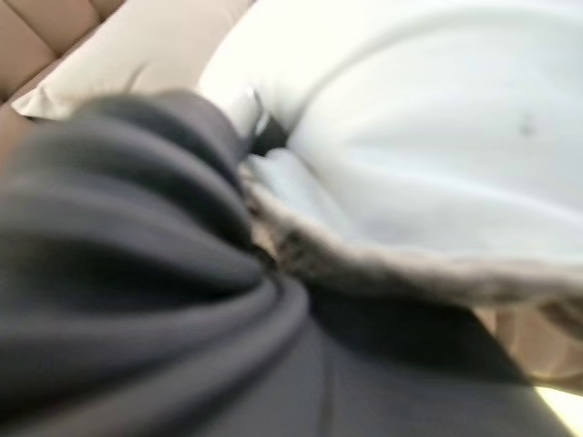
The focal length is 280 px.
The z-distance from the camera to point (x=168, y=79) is 48.8 cm.
